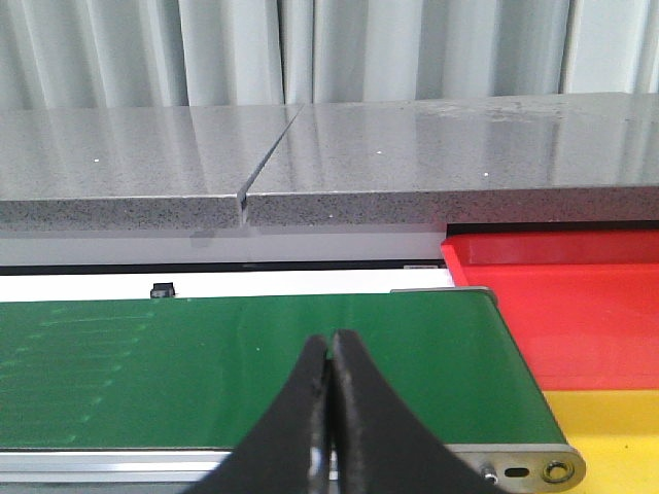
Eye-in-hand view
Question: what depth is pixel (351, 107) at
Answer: approx. 1028 millimeters

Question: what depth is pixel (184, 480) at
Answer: approx. 258 millimeters

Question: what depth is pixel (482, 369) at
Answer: approx. 302 millimeters

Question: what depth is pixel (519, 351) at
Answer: approx. 319 millimeters

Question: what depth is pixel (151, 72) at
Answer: approx. 1130 millimeters

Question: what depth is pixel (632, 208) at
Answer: approx. 516 millimeters

